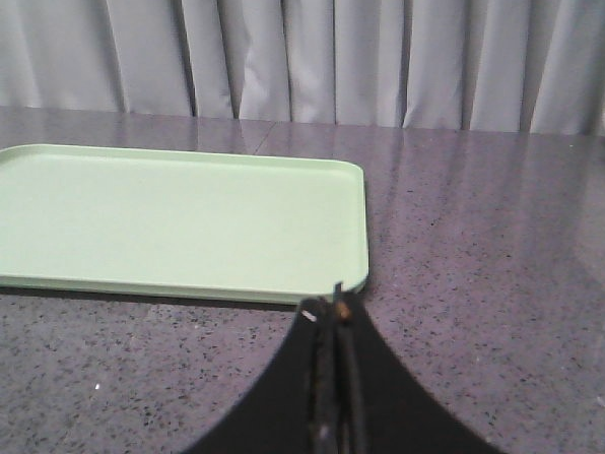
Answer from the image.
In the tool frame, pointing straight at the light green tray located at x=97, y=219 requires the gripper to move down.
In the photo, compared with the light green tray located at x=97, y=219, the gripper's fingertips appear lower.
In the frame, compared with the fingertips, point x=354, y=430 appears lower.
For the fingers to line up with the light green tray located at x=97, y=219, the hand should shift 18.4 centimeters to the left.
